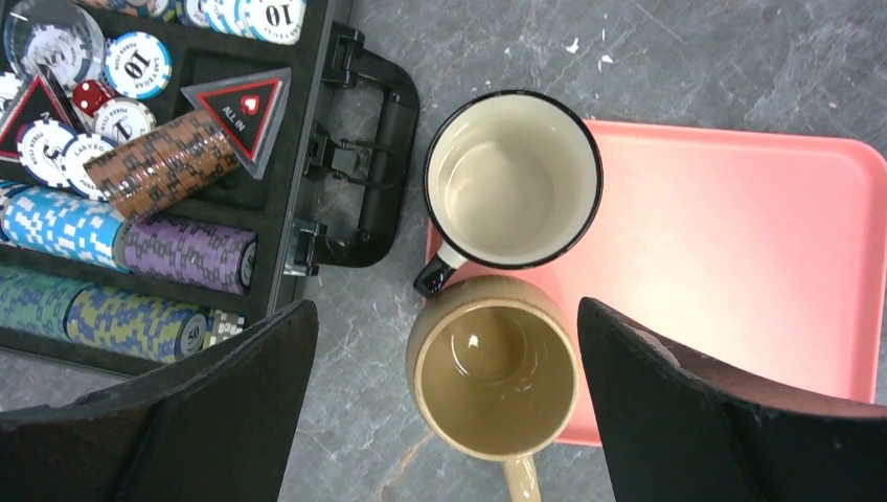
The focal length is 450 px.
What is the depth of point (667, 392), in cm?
8.9
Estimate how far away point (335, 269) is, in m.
0.325
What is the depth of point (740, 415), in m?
0.067
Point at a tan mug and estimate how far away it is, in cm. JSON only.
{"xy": [491, 352], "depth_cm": 31.2}
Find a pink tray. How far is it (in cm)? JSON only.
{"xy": [731, 246], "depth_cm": 31.3}
